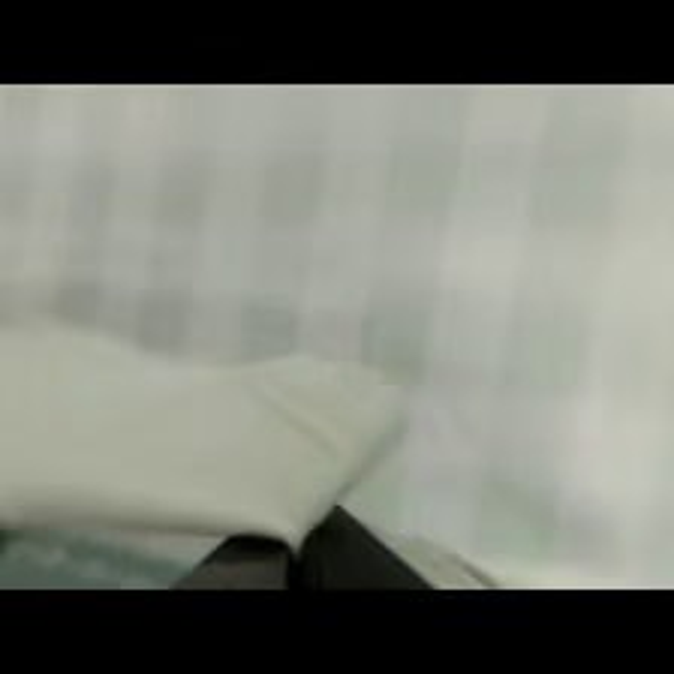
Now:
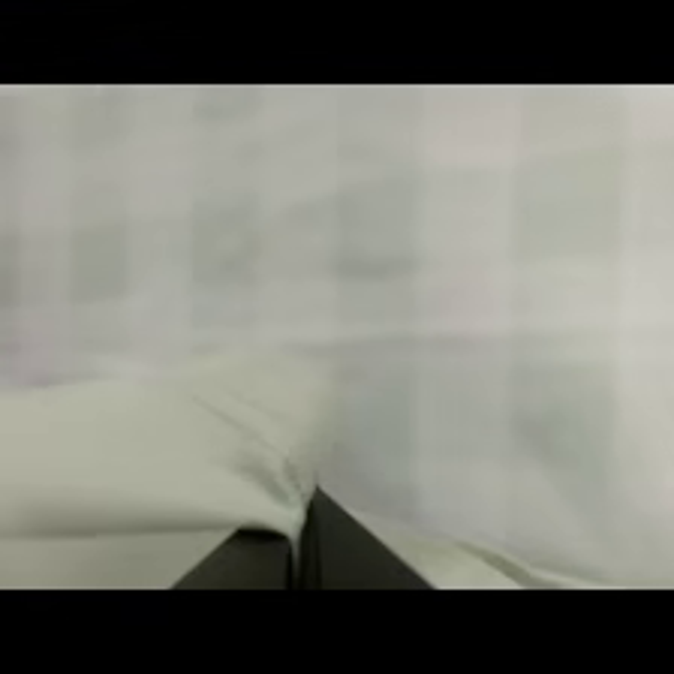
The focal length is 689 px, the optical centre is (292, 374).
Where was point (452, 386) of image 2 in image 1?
[657, 325]
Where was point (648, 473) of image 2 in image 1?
out of view
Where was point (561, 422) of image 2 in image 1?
out of view
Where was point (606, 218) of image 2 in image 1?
out of view
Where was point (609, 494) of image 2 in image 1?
out of view
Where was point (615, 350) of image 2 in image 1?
out of view
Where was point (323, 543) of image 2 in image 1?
on the gripper
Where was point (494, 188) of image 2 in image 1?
out of view
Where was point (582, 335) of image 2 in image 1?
out of view
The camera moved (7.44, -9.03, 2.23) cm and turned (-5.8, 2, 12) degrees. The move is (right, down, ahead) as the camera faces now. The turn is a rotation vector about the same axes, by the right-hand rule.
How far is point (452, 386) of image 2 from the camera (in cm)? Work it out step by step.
Match in image 1: (657, 325)
Lens distortion: small
Without the rotation = (657, 325) rotated by (5.8, -2, -12) degrees = (608, 183)
Parallax in y = 183 - 386 = -203 px
Pixels from centre = 183 - 374 = -191 px
Depth = (focal length * move down - pixels from centre * move ahead) / parallax = (689 * (-9.03) - (-191) * 2.23) / (-203) = (-6221.67 - (-425.93)) / (-203) = -5795.74 / (-203) = 28.6 cm
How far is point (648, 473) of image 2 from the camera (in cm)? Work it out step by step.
Match in image 1: out of view, so can't triangulate
Estimated depth ~ 25.7 cm
